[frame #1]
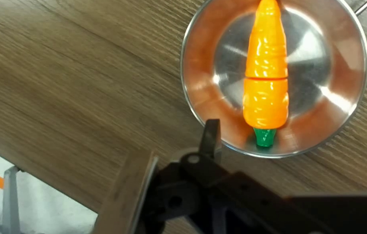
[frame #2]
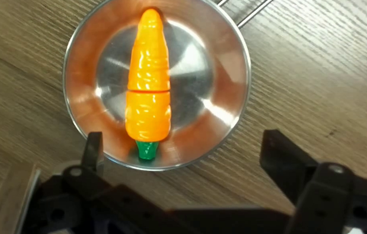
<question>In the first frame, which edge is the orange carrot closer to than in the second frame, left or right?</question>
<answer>Right.</answer>
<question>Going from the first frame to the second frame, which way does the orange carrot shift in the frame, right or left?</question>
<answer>Left.</answer>
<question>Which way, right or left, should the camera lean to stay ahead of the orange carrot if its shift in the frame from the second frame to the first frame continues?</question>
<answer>Right.</answer>
